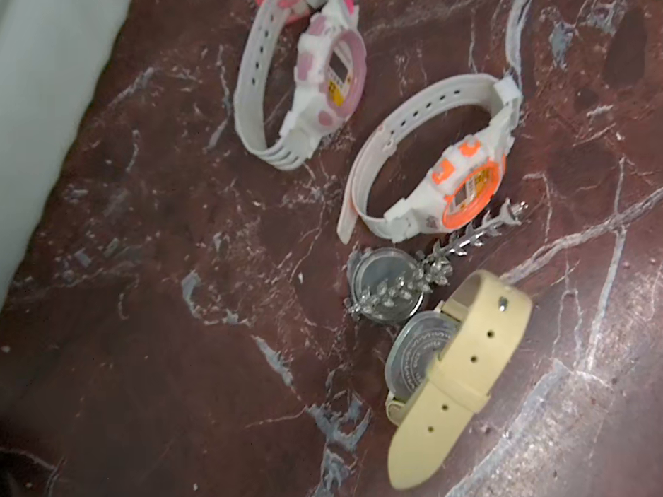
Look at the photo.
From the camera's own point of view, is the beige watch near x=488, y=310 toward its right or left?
right
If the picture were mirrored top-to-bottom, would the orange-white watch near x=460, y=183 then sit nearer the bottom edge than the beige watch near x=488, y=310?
yes
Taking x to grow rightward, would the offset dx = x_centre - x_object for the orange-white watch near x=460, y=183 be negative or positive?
negative
